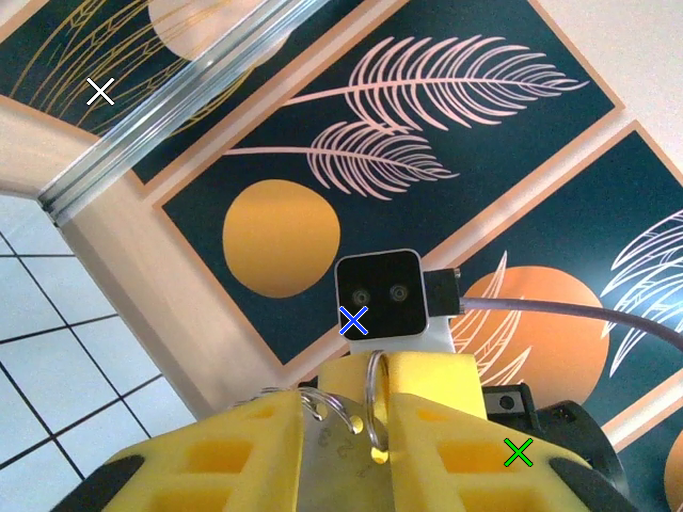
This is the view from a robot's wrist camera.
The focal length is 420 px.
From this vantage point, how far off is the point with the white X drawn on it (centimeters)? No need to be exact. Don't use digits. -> fifty-four centimetres
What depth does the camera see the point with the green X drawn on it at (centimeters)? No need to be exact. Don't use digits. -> seven centimetres
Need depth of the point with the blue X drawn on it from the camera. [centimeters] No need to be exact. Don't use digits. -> twenty centimetres
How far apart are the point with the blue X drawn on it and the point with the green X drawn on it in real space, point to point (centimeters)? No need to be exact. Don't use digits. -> fourteen centimetres
